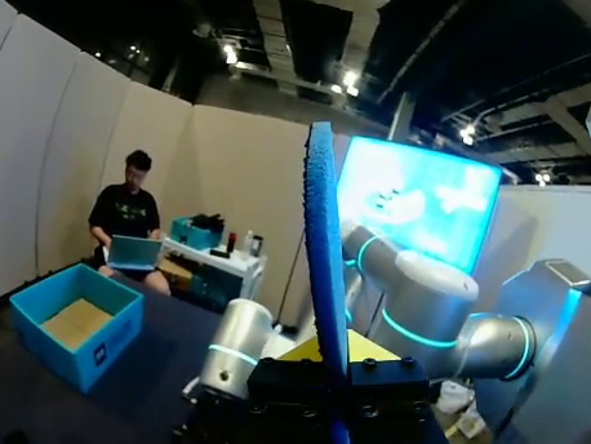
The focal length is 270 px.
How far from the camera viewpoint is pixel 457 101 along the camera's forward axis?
4305 millimetres

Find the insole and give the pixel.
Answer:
[323,300]

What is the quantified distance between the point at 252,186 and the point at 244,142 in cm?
43.6

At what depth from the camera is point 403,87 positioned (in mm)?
4649

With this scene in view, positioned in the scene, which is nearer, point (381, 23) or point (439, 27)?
point (439, 27)

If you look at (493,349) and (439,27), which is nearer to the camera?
(493,349)

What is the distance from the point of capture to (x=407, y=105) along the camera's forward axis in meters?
4.855

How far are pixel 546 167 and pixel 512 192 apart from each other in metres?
3.895

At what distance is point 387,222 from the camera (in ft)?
5.452

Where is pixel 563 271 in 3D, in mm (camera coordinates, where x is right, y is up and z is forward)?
(466, -88, 301)

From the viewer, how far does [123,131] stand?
217.8cm

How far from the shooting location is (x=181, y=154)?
2.681 meters

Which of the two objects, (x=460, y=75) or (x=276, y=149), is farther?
(x=460, y=75)

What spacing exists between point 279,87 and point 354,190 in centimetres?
531.2

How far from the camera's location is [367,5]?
2955mm

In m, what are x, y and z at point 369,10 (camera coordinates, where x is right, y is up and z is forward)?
(0.936, 3.131, 3.031)

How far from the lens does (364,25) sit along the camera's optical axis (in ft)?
11.024

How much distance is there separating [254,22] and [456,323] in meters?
5.473
